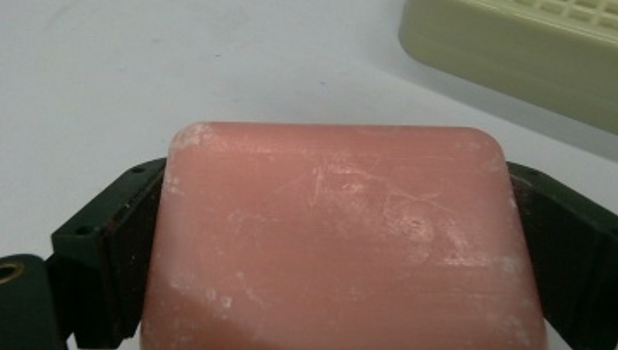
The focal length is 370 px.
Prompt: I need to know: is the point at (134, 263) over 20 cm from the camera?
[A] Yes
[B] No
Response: [B] No

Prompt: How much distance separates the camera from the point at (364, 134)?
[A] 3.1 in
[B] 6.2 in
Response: [A] 3.1 in

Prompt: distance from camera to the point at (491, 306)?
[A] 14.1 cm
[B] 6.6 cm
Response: [B] 6.6 cm

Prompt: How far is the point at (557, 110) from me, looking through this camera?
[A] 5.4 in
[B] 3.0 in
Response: [A] 5.4 in

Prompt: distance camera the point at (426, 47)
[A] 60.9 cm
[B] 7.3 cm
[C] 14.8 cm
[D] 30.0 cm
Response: [C] 14.8 cm

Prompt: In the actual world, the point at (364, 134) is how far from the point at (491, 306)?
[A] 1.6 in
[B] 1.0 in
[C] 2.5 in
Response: [A] 1.6 in

